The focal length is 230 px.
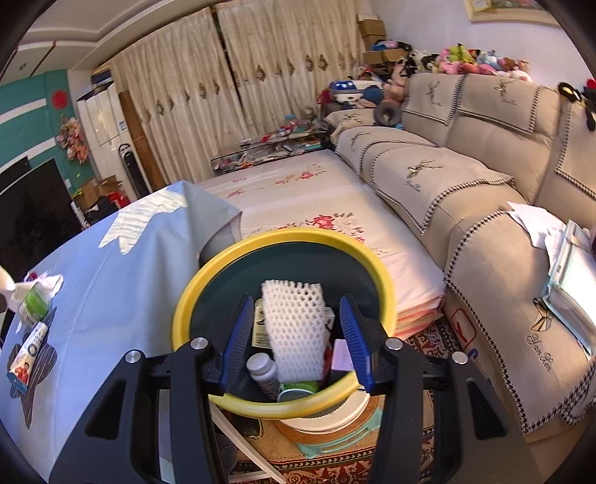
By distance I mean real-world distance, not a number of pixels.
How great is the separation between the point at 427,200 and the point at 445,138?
822mm

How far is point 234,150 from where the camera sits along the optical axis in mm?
2445

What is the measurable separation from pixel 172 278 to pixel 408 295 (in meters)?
0.724

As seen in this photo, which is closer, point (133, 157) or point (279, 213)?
point (279, 213)

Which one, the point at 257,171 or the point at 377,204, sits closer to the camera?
the point at 377,204

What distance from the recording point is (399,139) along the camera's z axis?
4.164ft

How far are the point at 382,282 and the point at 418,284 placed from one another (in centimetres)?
64.6

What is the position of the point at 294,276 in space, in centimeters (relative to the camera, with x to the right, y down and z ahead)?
(-0.1, 4.7, 32.5)

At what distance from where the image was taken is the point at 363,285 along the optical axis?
25.0 centimetres

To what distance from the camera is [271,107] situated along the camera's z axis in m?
2.367

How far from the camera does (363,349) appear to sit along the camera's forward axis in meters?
0.076

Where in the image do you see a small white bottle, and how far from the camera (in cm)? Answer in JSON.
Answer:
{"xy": [262, 369], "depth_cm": 30.6}

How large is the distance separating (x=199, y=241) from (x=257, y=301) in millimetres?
193

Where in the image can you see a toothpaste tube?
(28,350)

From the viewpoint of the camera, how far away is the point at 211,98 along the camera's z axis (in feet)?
7.018

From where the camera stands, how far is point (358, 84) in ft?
5.508

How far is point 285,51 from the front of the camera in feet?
6.192

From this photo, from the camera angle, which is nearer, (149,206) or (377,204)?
(149,206)

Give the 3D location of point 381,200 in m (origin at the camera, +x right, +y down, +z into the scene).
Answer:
(0.496, -0.251, 1.237)

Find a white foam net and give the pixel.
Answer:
[294, 328]
